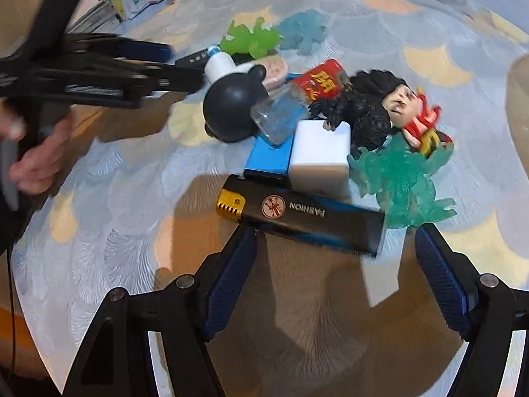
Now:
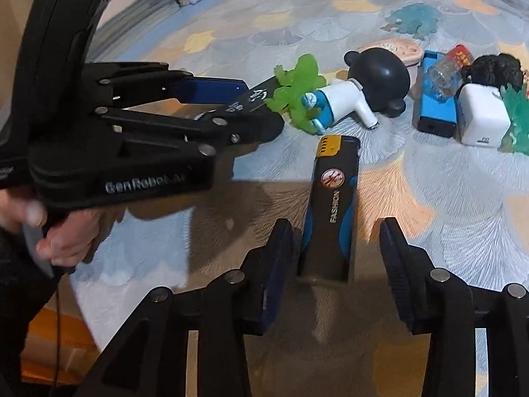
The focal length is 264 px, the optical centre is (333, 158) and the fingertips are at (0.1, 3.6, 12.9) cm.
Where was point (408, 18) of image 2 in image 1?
[288, 33]
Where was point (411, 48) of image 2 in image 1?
[275, 68]
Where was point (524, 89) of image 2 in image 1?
[393, 123]
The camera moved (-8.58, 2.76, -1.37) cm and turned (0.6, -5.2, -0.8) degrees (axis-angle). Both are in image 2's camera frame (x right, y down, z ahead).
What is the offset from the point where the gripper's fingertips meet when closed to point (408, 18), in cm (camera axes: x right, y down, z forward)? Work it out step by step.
Same point in image 1: (288, 33)
Lens distortion: too large to triangulate
Depth ≈ 21.3 cm
Right of the camera ≈ 7.0 cm
Down from the camera ≈ -12.9 cm
From the fingertips = (right, down, depth) - fingertips = (7.0, -12.9, 21.3) - (0.1, 3.6, 12.9) = (6.9, -16.5, 8.4) cm
Would the fingertips close on that exact spot? no
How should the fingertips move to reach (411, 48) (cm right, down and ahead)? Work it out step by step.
Same point in image 1: (275, 68)
Lens distortion: too large to triangulate
Depth ≈ 19.2 cm
Right of the camera ≈ 6.2 cm
Down from the camera ≈ -8.8 cm
From the fingertips = (right, down, depth) - fingertips = (6.2, -8.8, 19.2) - (0.1, 3.6, 12.9) = (6.1, -12.4, 6.3) cm
Would the fingertips close on that exact spot? no
